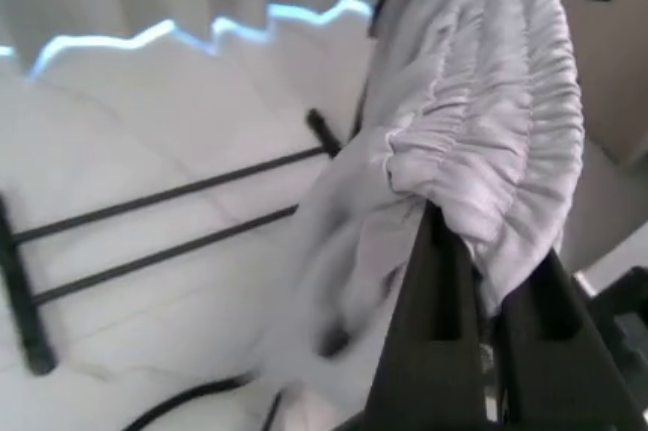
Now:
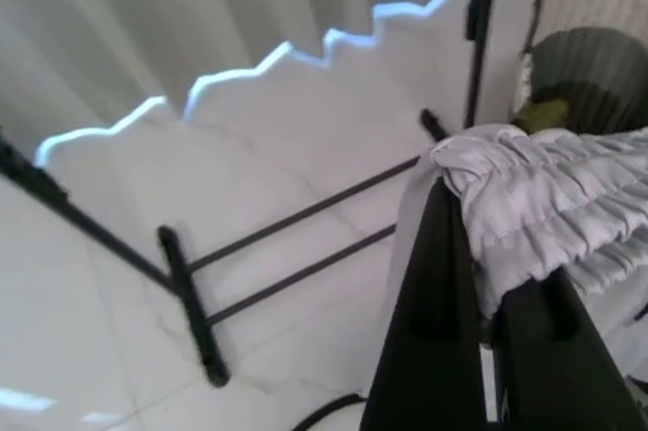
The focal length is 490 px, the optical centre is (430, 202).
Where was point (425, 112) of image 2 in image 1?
[313, 112]
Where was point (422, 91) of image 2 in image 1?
[311, 94]
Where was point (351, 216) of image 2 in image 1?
[226, 202]
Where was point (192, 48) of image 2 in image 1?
[56, 1]
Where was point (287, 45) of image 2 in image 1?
[170, 24]
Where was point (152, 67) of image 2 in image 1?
[2, 12]
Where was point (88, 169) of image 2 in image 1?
out of view
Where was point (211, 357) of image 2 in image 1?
[35, 340]
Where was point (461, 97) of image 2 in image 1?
[349, 104]
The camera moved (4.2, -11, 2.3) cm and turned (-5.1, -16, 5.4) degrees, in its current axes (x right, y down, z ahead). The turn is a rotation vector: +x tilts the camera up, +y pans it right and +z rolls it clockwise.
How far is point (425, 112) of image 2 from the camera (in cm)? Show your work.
In image 1: (313, 112)
Lens distortion: small
With the camera's turn undone = (313, 112) rotated by (5.1, 16, -5.4) degrees = (441, 74)
Disparity in y = 74 − 112 = -38 px
Pixels from centre = 74 − 202 = -128 px
Depth = (focal length × move down − pixels from centre × move ahead) ÷ disparity = (490 × (-11) − (-128) × 2.3) ÷ (-38) = (-5390 − (-294.4)) ÷ (-38) = -5095.6 ÷ (-38) = 134.1 cm
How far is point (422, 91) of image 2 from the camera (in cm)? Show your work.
In image 1: (311, 94)
Lens distortion: small
With the camera's turn undone = (311, 94) rotated by (5.1, 16, -5.4) degrees = (437, 56)
Disparity in y = 56 − 91 = -35 px
Pixels from centre = 56 − 202 = -146 px
Depth = (focal length × move down − pixels from centre × move ahead) ÷ disparity = (490 × (-11) − (-146) × 2.3) ÷ (-35) = (-5390 − (-335.8)) ÷ (-35) = -5054.2 ÷ (-35) = 144.4 cm
